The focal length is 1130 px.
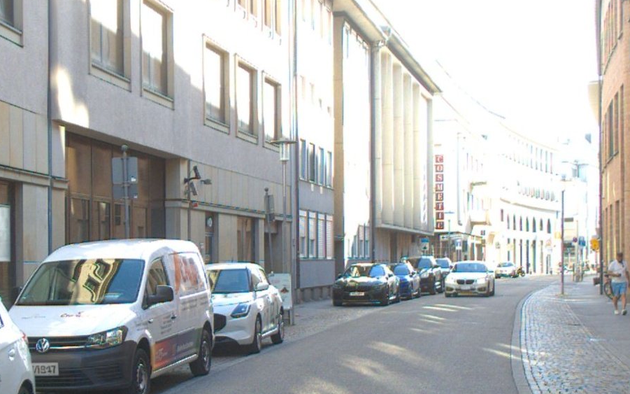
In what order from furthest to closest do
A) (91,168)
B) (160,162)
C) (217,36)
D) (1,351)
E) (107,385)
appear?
1. (217,36)
2. (160,162)
3. (91,168)
4. (107,385)
5. (1,351)

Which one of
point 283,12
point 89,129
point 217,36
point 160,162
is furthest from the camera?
point 283,12

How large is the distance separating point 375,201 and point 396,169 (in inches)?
305

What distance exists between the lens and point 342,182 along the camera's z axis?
48.7 meters

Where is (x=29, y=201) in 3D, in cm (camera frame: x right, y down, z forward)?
(-475, 6, 1848)

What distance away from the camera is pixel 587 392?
13.6m

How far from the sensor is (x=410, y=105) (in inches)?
2623

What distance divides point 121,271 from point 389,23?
2013 inches

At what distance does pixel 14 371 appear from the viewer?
8.95 meters

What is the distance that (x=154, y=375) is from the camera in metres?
12.8

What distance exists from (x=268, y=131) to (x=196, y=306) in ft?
71.1

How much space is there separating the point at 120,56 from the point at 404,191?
43789mm

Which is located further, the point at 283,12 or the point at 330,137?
the point at 330,137

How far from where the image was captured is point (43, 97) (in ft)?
63.2

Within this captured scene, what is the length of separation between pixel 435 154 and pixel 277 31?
40.3 meters

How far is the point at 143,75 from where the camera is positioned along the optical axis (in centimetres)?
2432

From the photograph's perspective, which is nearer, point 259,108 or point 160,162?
point 160,162

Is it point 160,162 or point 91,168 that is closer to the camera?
point 91,168

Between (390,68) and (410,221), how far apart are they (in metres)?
10.3

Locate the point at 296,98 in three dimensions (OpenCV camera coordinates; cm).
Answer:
(-65, -324, 3954)

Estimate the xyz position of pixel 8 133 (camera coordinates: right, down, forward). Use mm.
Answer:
(-4855, -971, 17555)

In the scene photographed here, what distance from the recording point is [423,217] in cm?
7358

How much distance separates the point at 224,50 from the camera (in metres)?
31.6
